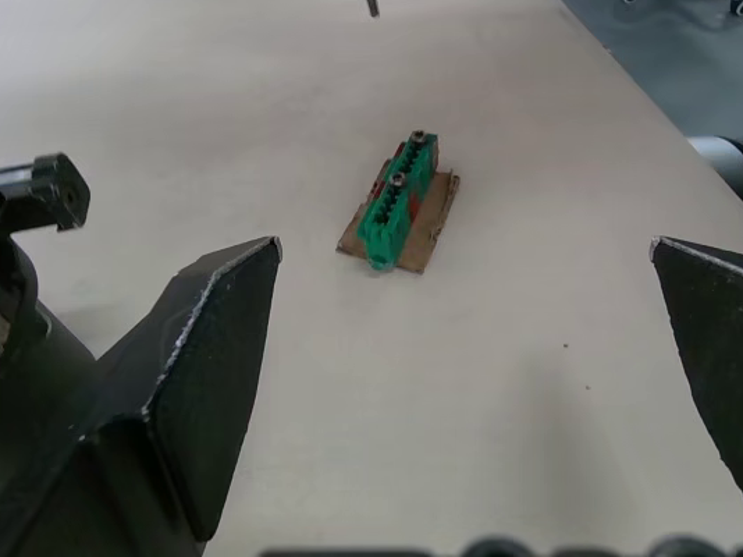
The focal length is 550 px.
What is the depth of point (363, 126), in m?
0.202
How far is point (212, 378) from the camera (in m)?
0.070
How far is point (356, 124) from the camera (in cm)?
20.3
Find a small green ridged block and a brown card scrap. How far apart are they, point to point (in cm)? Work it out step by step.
Small green ridged block: pixel (386, 223), depth ≈ 15.7 cm
Brown card scrap: pixel (429, 223), depth ≈ 16.6 cm
Difference in the image plane ≈ 1.2 cm
Depth difference = 16.6 - 15.7 = 0.9 cm
Straight-line distance = sqrt(difference in the image plane^2 + depth difference^2) = sqrt(1.2^2 + 0.9^2) = 1.5 cm
